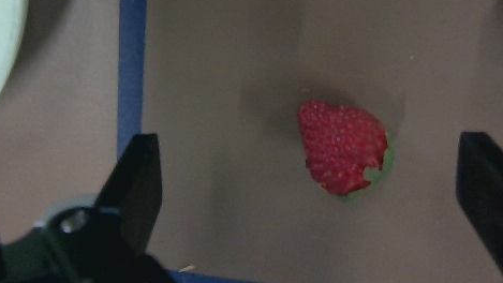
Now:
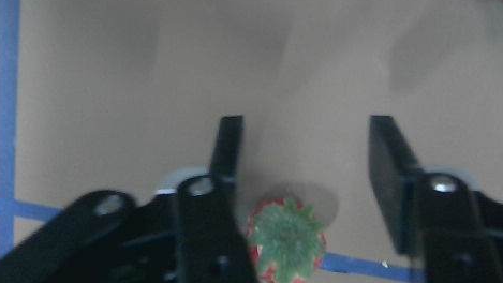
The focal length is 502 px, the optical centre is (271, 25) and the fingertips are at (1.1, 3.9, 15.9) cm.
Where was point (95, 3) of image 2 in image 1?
[204, 93]
